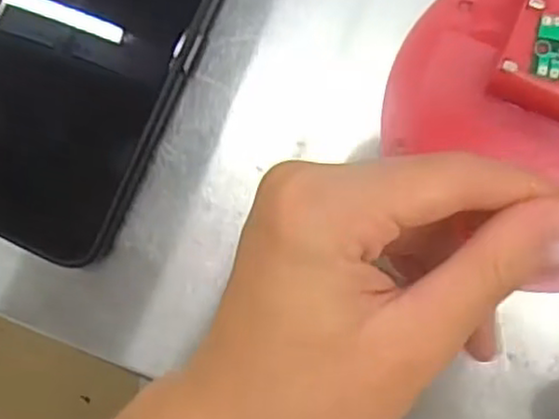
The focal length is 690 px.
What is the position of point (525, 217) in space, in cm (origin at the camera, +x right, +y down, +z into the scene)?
(6.8, 0.2, 18.6)

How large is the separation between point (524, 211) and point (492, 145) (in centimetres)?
7.9

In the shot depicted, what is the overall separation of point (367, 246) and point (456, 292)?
2.9 cm

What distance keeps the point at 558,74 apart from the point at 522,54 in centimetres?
1.4

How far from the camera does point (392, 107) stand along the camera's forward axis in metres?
0.260

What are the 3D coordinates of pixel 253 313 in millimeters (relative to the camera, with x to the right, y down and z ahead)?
(-6, 28, 185)

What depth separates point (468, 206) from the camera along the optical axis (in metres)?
0.185

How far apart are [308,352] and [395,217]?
0.137 feet

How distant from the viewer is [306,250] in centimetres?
17.4

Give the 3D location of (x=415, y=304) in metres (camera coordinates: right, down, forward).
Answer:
(0.037, 0.026, 0.184)

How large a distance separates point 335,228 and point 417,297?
0.108 feet

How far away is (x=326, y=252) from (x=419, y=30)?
4.87 inches

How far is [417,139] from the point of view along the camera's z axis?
0.259 meters

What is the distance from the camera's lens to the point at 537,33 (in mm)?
238

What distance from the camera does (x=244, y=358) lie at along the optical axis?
18.7 centimetres

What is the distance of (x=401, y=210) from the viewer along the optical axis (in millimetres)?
179

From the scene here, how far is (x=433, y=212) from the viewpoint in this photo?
18.2cm

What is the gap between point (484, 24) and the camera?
0.848 feet
